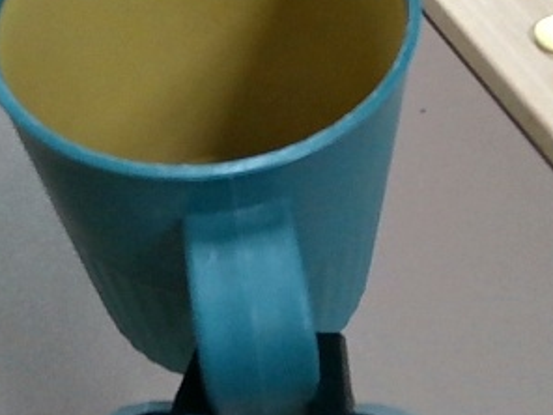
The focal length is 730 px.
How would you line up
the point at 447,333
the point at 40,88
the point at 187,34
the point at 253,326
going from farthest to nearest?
the point at 447,333 → the point at 187,34 → the point at 40,88 → the point at 253,326

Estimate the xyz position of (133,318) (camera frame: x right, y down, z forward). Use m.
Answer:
(-0.030, 0.023, 0.160)

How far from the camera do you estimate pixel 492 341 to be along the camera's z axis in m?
0.324

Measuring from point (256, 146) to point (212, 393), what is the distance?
0.348ft

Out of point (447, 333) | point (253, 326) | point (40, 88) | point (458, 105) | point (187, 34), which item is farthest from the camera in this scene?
point (458, 105)

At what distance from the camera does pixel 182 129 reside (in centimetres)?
20.3

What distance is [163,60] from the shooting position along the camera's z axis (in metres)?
0.182

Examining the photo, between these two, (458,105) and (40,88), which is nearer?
(40,88)

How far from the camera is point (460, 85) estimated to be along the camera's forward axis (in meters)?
0.385

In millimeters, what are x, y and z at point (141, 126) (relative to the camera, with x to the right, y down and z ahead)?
(-35, -22, 191)

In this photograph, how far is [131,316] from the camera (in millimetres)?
159

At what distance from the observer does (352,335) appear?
0.320m

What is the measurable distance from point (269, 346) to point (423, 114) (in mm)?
282

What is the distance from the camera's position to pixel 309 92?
190 millimetres

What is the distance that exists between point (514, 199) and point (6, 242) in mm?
239

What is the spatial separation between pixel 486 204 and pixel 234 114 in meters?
0.191

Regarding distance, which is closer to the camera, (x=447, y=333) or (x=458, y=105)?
(x=447, y=333)

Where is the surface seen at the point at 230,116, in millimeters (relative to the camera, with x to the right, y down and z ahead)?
(-13, -26, 205)

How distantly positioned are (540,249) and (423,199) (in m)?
0.061

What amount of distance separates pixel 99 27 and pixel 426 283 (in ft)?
0.710

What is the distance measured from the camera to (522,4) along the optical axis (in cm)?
39.4

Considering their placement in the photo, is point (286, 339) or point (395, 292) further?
point (395, 292)

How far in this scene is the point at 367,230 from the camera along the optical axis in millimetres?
151
